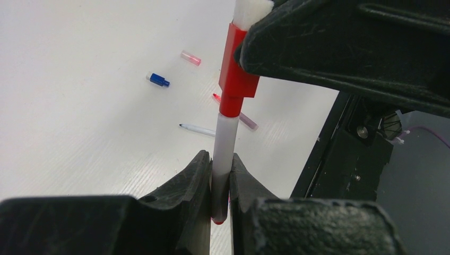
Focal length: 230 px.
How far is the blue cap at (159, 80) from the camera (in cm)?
41.2
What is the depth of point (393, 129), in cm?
54.1
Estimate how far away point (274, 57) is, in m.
0.074
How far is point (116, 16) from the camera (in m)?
0.431
